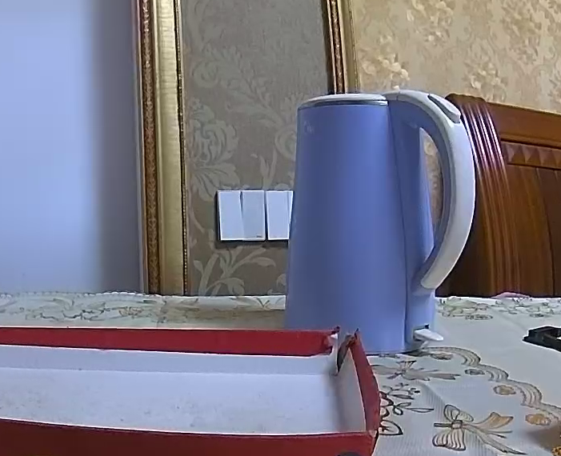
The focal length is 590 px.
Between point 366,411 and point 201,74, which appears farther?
point 201,74

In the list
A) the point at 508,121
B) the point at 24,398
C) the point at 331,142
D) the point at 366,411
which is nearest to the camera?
the point at 366,411

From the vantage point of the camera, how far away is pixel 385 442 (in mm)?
326

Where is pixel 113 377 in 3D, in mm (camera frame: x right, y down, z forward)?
(-123, 110, 421)

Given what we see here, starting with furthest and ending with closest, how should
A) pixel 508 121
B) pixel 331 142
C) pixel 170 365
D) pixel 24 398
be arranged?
pixel 508 121, pixel 331 142, pixel 170 365, pixel 24 398

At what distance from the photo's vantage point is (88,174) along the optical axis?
1.086 metres

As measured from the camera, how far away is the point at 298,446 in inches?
9.92

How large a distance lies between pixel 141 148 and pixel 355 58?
45.0cm

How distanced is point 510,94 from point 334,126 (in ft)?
3.149

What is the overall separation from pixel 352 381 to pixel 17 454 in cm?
21.9

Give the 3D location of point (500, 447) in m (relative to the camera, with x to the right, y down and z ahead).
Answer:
(0.134, 0.120, 0.317)

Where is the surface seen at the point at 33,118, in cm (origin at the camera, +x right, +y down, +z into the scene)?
(-45.4, -21.9, 105.3)

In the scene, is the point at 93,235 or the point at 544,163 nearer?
the point at 93,235

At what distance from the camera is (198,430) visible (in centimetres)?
33.8

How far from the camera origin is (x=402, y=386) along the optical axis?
0.423 metres

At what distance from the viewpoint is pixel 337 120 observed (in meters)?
0.535

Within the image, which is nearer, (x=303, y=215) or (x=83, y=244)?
(x=303, y=215)

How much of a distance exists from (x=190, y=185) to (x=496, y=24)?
844 mm

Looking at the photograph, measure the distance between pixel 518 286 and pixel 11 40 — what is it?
1.111m

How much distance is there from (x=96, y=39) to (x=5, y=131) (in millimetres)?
251

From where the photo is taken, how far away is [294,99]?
3.643 feet

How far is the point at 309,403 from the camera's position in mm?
385

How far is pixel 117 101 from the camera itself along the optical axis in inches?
43.26
